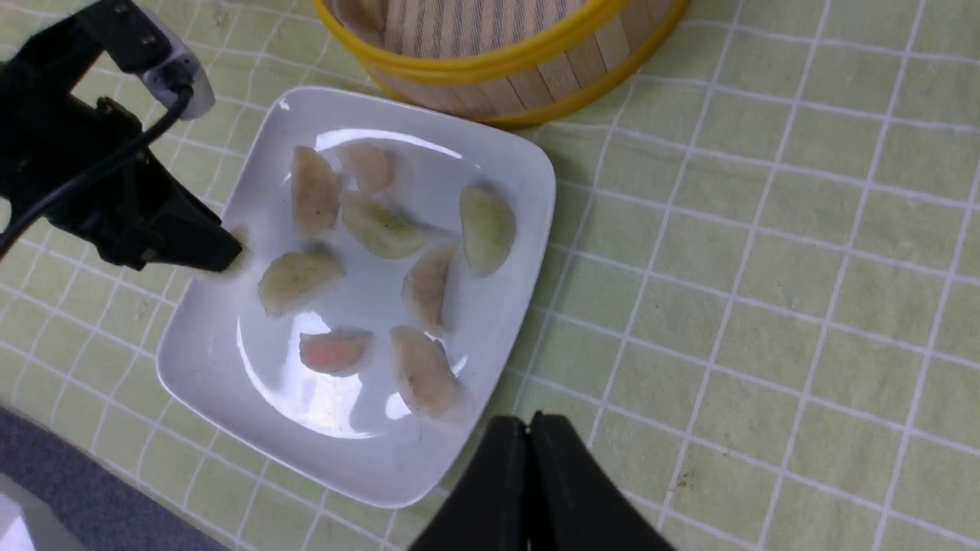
Ignoring perspective, the bigger of the plate located at (331, 423) and the dumpling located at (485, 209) is the plate.
In this photo, the way the plate located at (331, 423) must go, left or right, to reach the dumpling is right.
Vertical direction of the dumpling from the plate located at (331, 423) in the frame: up
